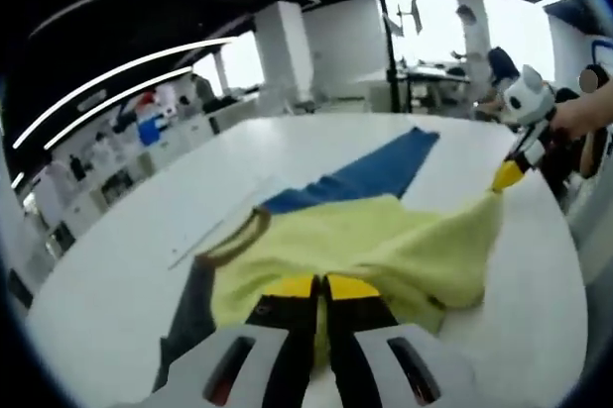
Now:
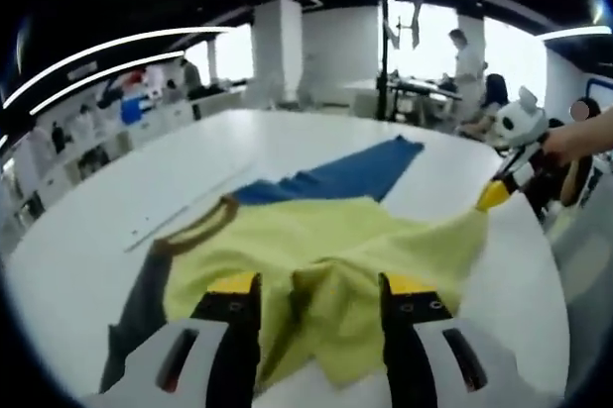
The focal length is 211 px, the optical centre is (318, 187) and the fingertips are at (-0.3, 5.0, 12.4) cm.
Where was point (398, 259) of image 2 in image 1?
[420, 252]
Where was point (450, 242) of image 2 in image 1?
[469, 228]
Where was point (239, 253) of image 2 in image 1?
[276, 259]
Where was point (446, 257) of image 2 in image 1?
[466, 245]
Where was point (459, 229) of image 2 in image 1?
[477, 214]
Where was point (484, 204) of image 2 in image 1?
[498, 185]
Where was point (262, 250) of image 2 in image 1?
[297, 254]
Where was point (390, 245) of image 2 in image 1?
[412, 239]
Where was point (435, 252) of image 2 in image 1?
[456, 240]
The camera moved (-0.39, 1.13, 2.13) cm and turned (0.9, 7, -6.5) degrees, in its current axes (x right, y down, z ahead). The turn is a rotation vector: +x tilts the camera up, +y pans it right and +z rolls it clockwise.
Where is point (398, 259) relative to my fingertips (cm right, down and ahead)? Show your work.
Same point in image 1: (420, 252)
Lens distortion: too large to triangulate
Estimated depth ≈ 17.8 cm
Right of the camera ≈ 7.4 cm
Down from the camera ≈ 6.8 cm
From the fingertips = (right, down, depth) − fingertips = (7.4, 6.8, 17.8) − (-0.3, 5.0, 12.4) = (7.7, 1.8, 5.4) cm
Would the fingertips close on that exact spot? no
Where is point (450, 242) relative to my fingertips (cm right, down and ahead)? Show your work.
Same point in image 1: (469, 228)
Lens distortion: too large to triangulate
Estimated depth ≈ 19.4 cm
Right of the camera ≈ 14.6 cm
Down from the camera ≈ 6.1 cm
From the fingertips = (right, down, depth) − fingertips = (14.6, 6.1, 19.4) − (-0.3, 5.0, 12.4) = (14.9, 1.1, 7.0) cm
Would the fingertips close on that exact spot? no
